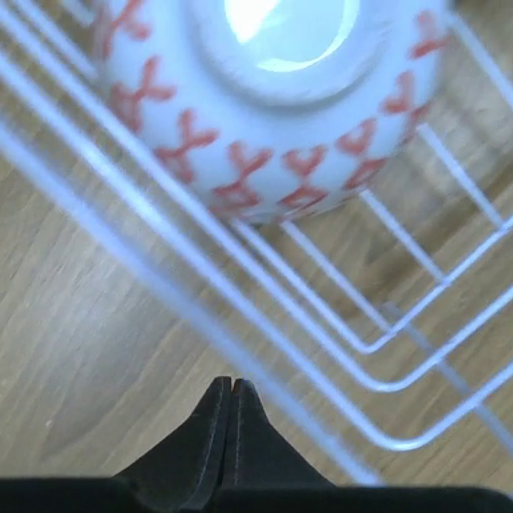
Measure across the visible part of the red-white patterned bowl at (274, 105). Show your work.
Physical size ≈ 9.1 cm
Opposite edges: (114, 111), (424, 111)
Size in the image = 424 - 114 = 310 px
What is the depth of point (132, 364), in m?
0.238
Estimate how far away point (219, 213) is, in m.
0.173
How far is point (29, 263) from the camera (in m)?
0.222
